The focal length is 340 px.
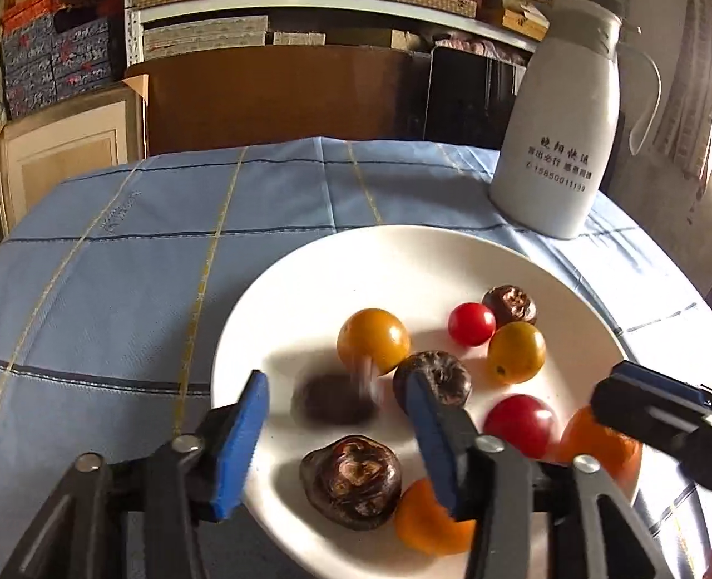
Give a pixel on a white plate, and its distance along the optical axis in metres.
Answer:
[353, 267], 0.244 metres

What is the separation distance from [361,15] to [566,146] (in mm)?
947

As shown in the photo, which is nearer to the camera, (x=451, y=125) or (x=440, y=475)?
(x=440, y=475)

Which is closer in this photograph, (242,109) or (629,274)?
(629,274)

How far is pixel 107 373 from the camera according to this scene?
172mm

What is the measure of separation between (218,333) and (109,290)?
0.11 m

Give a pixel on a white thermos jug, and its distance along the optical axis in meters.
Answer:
(558, 133), 0.300 meters

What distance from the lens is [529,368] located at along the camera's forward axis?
0.18 m

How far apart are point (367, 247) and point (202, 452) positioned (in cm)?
19.9

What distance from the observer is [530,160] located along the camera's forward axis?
33.8 cm

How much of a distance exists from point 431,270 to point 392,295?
0.04 meters

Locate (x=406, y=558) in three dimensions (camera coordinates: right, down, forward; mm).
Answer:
(23, 113, 111)

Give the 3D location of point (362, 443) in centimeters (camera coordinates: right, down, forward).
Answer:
(0.3, 6.6, 13.7)

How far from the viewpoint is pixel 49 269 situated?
9.02 inches

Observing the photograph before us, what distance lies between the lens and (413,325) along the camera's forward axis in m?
0.23

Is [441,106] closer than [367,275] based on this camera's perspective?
No

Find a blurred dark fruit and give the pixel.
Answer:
(334, 398)

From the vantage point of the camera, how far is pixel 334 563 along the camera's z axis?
9.4 cm

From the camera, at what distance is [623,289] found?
30.7 centimetres

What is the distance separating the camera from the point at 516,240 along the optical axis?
13.40 inches
